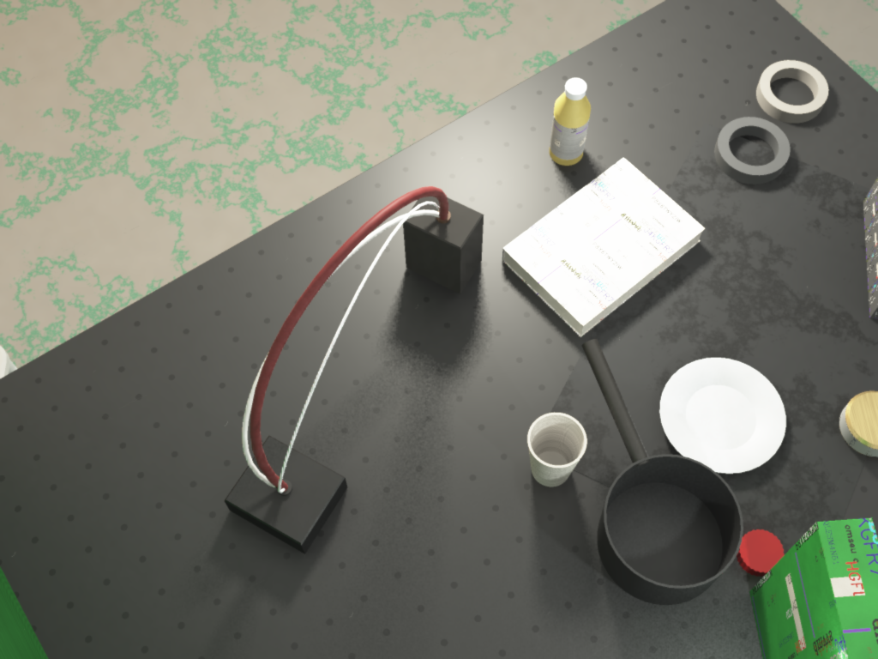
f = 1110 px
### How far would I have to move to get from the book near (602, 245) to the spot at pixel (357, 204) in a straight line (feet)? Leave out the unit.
1.2

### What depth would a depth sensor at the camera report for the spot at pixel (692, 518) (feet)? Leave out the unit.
4.8

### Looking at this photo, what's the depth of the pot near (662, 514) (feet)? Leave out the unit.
4.8

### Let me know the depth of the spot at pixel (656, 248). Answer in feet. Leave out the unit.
5.3

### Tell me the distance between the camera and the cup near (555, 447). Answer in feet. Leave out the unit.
4.9

